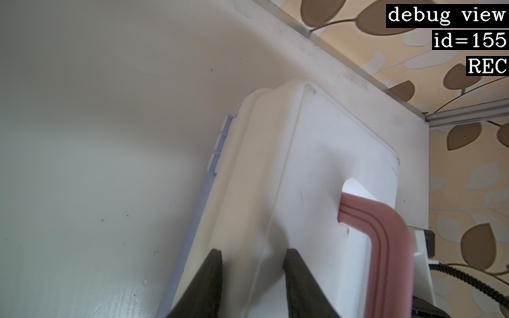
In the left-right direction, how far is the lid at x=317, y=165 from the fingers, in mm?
36 right

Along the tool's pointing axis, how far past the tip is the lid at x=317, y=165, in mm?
25

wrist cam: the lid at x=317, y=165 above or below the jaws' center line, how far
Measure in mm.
40 up

